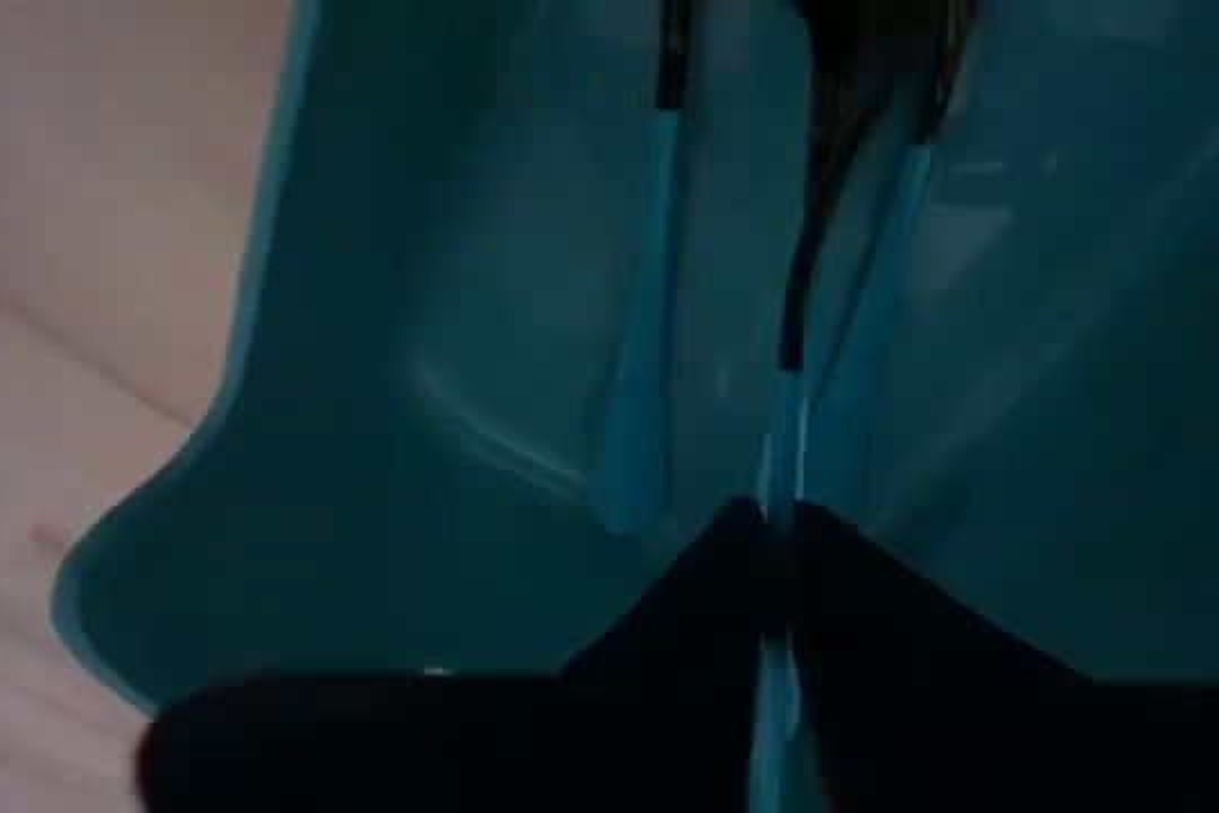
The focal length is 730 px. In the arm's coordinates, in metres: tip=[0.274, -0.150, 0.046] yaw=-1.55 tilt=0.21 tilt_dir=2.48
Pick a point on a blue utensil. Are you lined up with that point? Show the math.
Blue utensil: pixel (630, 466)
Spot straight below the gripper: (799, 390)
Gap right in the picture ≈ -0.038 m
Gap up in the picture ≈ -0.024 m
Picture right, in the arm's axes = (cos(yaw), sin(yaw)) = (cos(-1.55), sin(-1.55)) = (0.021, -1.000)
Picture up, in the arm's axes = (-sin(yaw), cos(yaw)) = (1.000, 0.021)
Move = gap right · picture right + gap up · picture up = -0.038 · (0.021, -1.000) + (-0.024) · (1.000, 0.021) = (-0.025, 0.037) m
Goal = tip + move = (0.274, -0.150) + (-0.025, 0.037) = (0.249, -0.113) m
Length of the move = √((-0.025)² + 0.037²) = 0.045 m
Lined up (within 0.02 m)? 0.045 ≥ 0.02, so no
